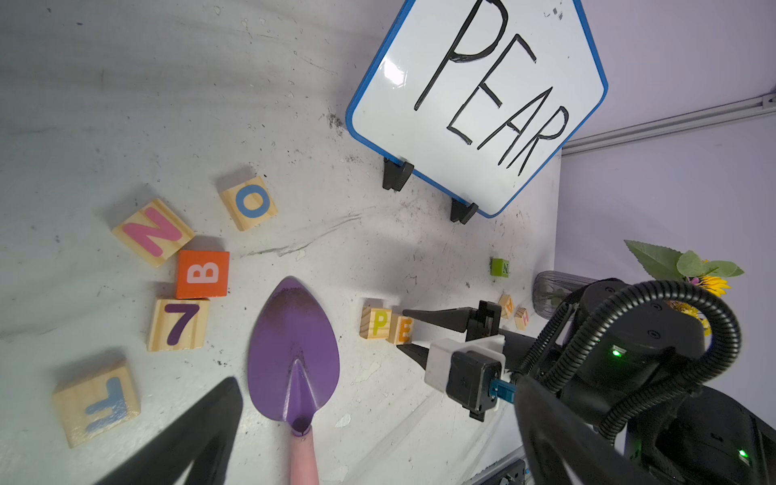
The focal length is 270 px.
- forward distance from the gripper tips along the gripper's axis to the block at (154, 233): 3.5 inches
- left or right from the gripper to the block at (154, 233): Left
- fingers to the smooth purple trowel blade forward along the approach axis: 3.6 inches
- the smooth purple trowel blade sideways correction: Left 2.8 inches
